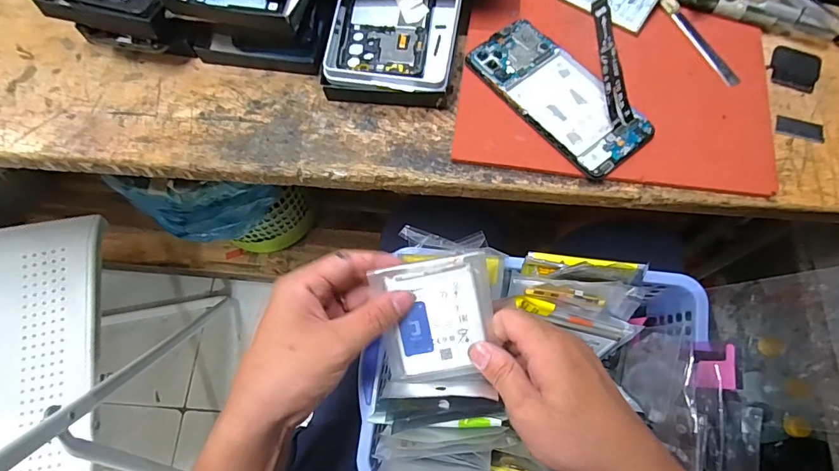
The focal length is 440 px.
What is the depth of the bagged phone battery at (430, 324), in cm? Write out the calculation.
Edges: (427, 260), (447, 379)
Physical span ≈ 8.7 cm
Apparent span = √((447 - 427)² + (379 - 260)²) = 121 px
Depth = focal length · physical span / apparent span = 440 · 8.7 / 121 = 31.6 cm
